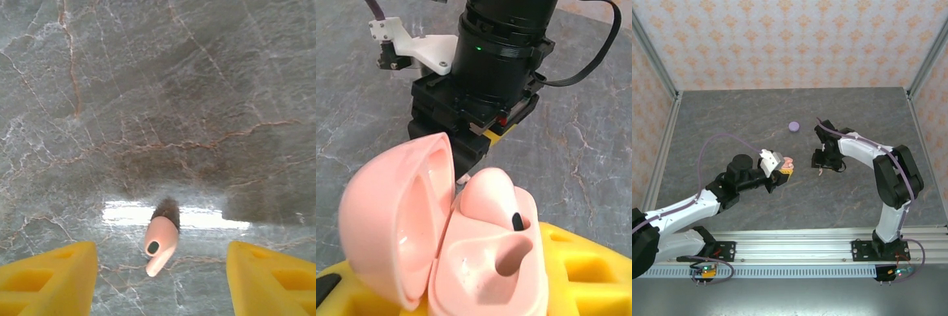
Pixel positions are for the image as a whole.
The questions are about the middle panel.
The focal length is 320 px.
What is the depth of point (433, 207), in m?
0.067
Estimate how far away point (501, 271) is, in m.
0.065
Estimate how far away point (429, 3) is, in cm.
60.6
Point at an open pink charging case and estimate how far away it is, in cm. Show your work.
Location: (472, 251)
Endpoints: (339, 224), (538, 224)
Size in the image = 538 − 339 = 199 px
Physical size ≈ 4.2 cm
Distance from the camera = focal length × physical size / size in the image = 320 × 4.2 / 199 = 6.8 cm
